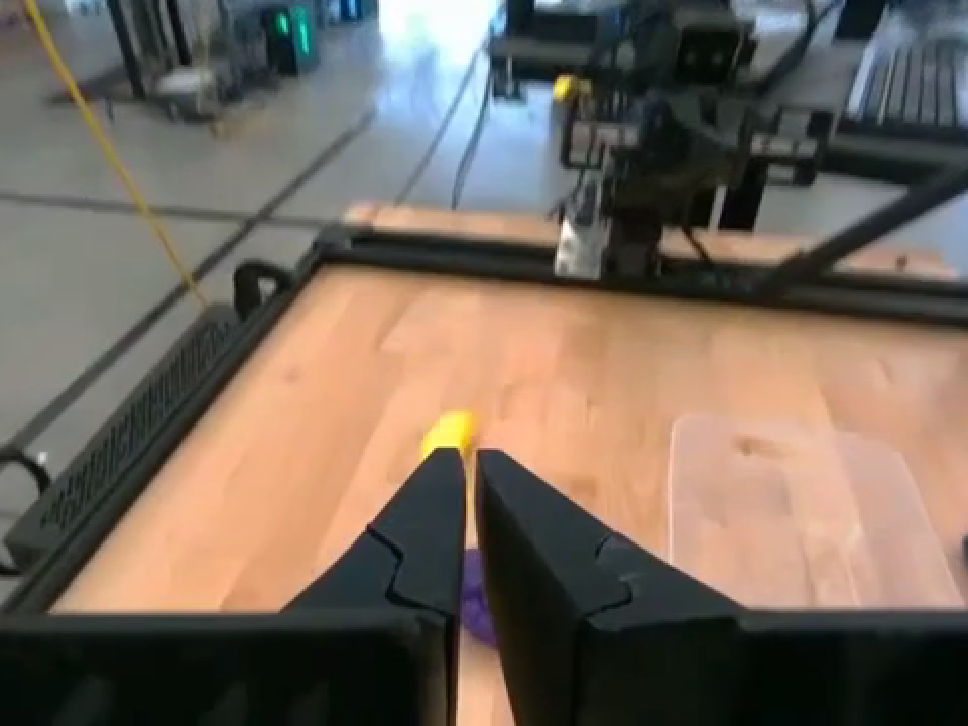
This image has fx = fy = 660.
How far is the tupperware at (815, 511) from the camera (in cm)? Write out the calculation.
Actual span: about 18.3 cm
Opposite edges: (668, 510), (924, 513)
Span in pixels = sqrt((924 - 668)^2 + (513 - 510)^2) = 256 px
Distance = focal length * actual span / span in pixels = 660 * 18.3 / 256 = 47.2 cm
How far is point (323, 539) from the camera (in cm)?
47.8
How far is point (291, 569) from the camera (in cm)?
45.8
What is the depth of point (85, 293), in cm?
249.9
